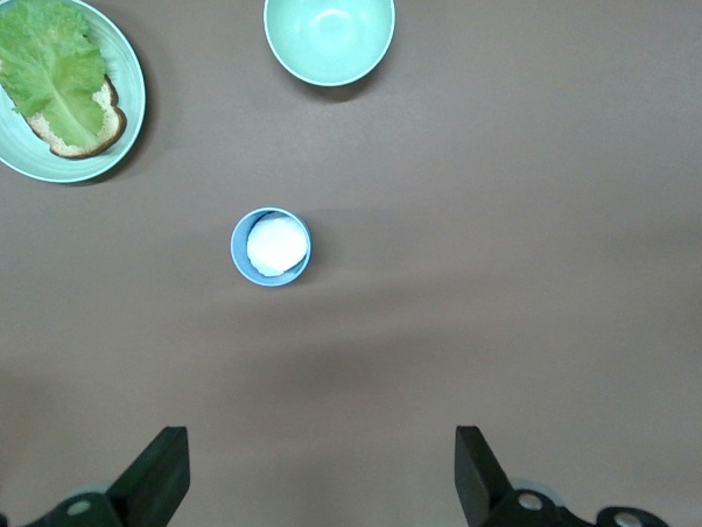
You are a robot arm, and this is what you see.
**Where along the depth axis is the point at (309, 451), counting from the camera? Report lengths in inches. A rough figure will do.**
24 inches

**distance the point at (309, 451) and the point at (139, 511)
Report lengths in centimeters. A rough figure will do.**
52 centimeters

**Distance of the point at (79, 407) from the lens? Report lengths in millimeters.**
584 millimeters

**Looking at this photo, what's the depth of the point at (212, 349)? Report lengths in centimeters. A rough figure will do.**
57 centimeters

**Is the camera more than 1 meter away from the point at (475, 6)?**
no

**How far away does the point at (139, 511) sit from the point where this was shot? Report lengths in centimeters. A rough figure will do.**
12 centimeters

